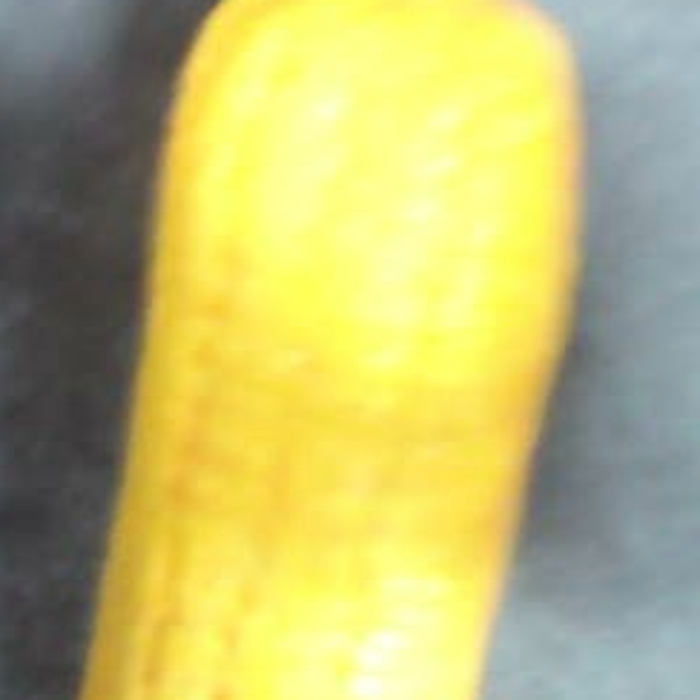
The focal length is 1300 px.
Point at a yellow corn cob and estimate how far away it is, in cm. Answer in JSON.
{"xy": [362, 262], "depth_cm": 11.4}
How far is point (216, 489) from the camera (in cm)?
11.7
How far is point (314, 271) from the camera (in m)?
0.12
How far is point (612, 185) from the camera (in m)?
0.16
